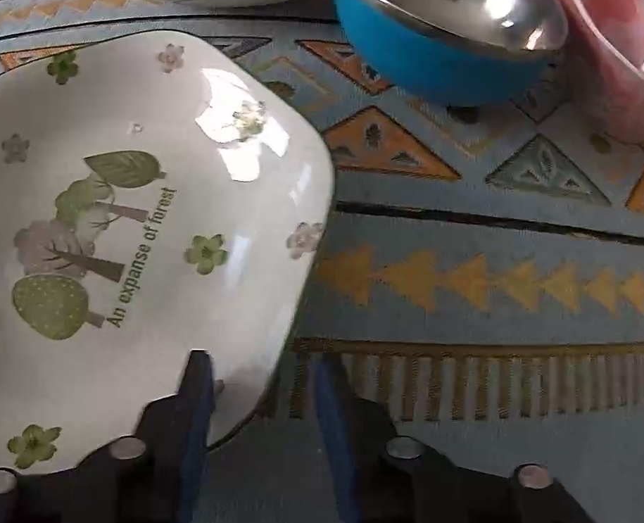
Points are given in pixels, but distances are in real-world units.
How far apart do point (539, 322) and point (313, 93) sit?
15.0 cm

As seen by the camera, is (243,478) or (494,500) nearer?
(494,500)

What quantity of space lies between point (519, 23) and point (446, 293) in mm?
145

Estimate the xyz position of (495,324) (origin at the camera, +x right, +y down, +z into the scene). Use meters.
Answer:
(0.073, 0.026, 0.169)

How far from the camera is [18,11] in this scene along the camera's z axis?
218mm

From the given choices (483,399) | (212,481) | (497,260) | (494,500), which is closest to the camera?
(494,500)

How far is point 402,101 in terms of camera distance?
208 mm

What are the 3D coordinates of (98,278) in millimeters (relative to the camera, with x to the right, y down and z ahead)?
(-84, 7, 150)

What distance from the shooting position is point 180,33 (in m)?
0.160

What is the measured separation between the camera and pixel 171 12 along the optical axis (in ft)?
0.728

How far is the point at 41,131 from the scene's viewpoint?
161mm

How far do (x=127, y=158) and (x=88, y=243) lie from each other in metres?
0.041

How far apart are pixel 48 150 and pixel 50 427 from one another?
0.122m

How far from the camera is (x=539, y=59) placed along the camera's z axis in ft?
0.504

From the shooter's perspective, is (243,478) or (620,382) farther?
(620,382)

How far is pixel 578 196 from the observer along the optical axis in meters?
0.201

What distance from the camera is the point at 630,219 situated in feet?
0.660

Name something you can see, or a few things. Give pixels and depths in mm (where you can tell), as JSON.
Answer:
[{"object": "patterned cloth", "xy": [537, 276], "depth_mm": 179}, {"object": "pink bowl", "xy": [633, 46]}, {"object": "blue steel bowl", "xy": [446, 23]}]
